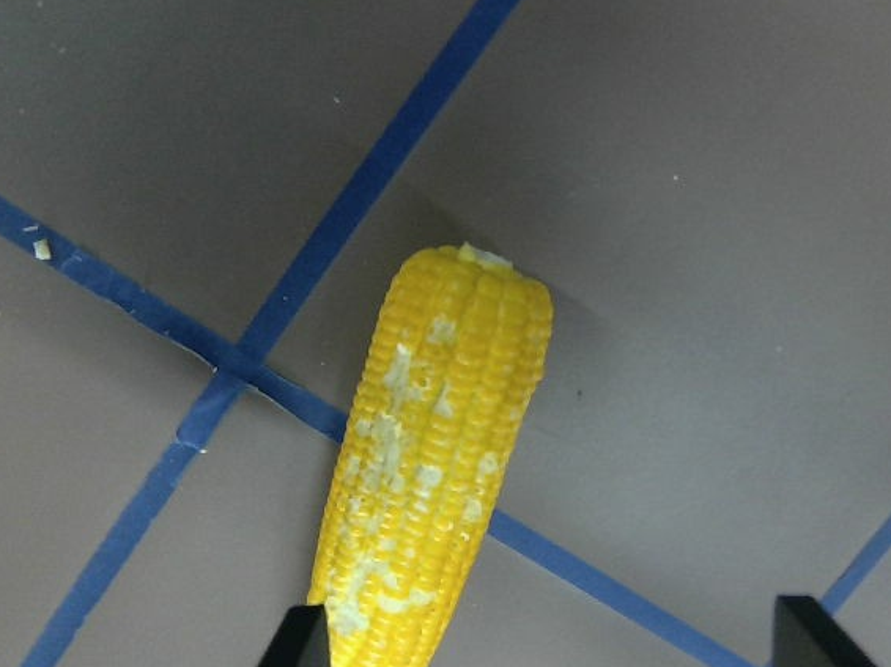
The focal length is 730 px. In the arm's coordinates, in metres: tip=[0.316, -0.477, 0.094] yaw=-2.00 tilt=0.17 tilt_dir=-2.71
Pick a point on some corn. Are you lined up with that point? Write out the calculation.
Corn: at (455, 364)
Where the gripper would land: (506, 506)
Gap right in the image ~ -0.015 m
Gap up in the image ~ 0.047 m
Image right, in the arm's axes = (cos(yaw), sin(yaw)) = (cos(-2.00), sin(-2.00)) = (-0.416, -0.909)
Image up, in the arm's axes = (-sin(yaw), cos(yaw)) = (0.909, -0.416)
Move = gap right * image right + gap up * image up = -0.015 * (-0.416, -0.909) + 0.047 * (0.909, -0.416) = (0.049, -0.006) m
Goal = tip + move = (0.316, -0.477) + (0.049, -0.006) = (0.365, -0.483) m
Distance to move = sqrt(0.049**2 + (-0.006)**2) = 0.049 m
Lined up (within 0.02 m)? 0.049 >= 0.02, so no
